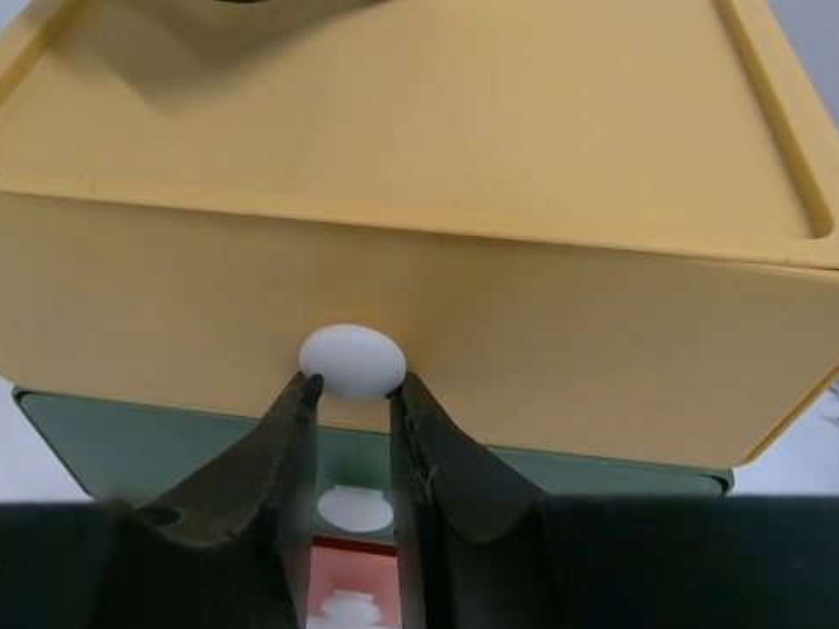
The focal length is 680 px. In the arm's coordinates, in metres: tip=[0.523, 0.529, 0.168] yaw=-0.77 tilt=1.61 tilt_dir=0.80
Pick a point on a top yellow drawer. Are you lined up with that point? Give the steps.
Top yellow drawer: at (370, 297)
Spot straight below the gripper: (351, 389)
Error right in the picture ≈ 0.004 m
Error up in the picture ≈ 0.001 m
Picture right, in the arm's axes = (cos(yaw), sin(yaw)) = (cos(-0.77), sin(-0.77)) = (0.718, -0.696)
Picture up, in the arm's axes = (-sin(yaw), cos(yaw)) = (0.696, 0.718)
Move = error right × picture right + error up × picture up = 0.004 × (0.718, -0.696) + 0.001 × (0.696, 0.718) = (0.004, -0.002) m
Target = tip + move = (0.523, 0.529) + (0.004, -0.002) = (0.527, 0.527) m
Length of the move = √(0.004² + (-0.002)²) = 0.004 m
Lined up (within 0.02 m)? 0.004 < 0.02, so yes
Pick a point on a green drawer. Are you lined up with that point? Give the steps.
Green drawer: at (146, 442)
Spot straight below the gripper: (351, 389)
Error right in the picture ≈ -0.056 m
Error up in the picture ≈ 0.011 m, after correcting for the viewing angle (in raw pixels, the point is below the landing spot)
Picture right, in the arm's axes = (cos(yaw), sin(yaw)) = (cos(-0.77), sin(-0.77)) = (0.718, -0.696)
Picture up, in the arm's axes = (-sin(yaw), cos(yaw)) = (0.696, 0.718)
Move = error right × picture right + error up × picture up = -0.056 × (0.718, -0.696) + 0.011 × (0.696, 0.718) = (-0.033, 0.047) m
Target = tip + move = (0.523, 0.529) + (-0.033, 0.047) = (0.490, 0.576) m
Length of the move = √((-0.033)² + 0.047²) = 0.057 m
Lined up (within 0.02 m)? 0.057 ≥ 0.02, so no
